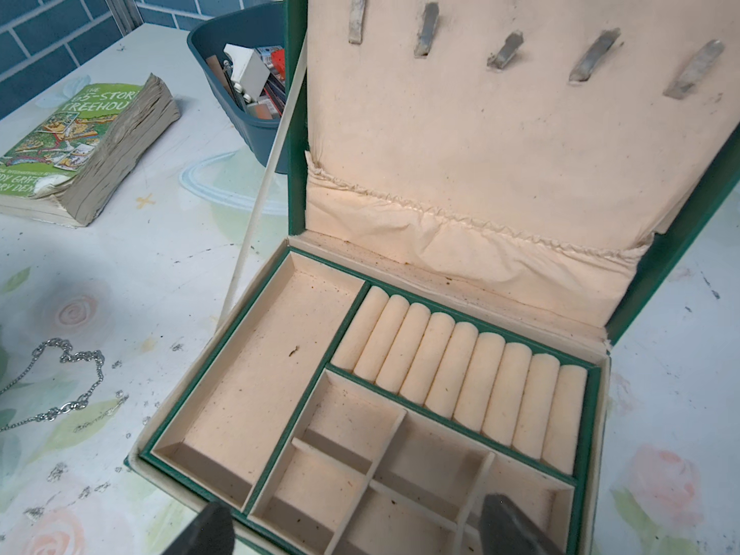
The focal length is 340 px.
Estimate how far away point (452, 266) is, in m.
0.234
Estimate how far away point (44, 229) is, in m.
0.357
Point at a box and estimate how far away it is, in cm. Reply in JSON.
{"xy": [487, 193], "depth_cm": 21.4}
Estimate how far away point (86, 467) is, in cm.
23.9
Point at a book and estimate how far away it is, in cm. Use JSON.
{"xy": [57, 176], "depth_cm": 32.9}
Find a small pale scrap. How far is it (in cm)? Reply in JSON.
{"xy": [701, 62], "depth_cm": 14.8}
